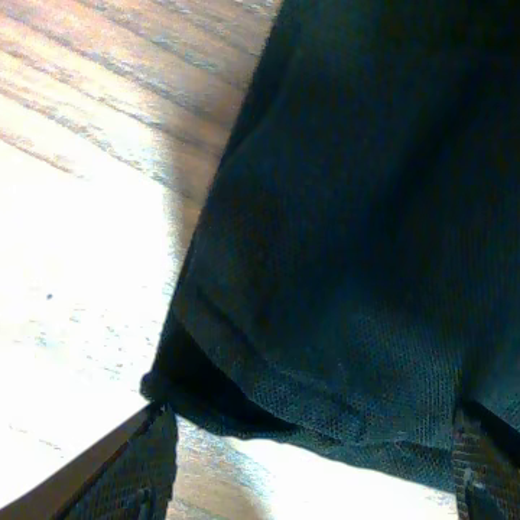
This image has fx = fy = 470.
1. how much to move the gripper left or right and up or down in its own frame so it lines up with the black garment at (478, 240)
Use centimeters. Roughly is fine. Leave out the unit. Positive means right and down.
+3, -4
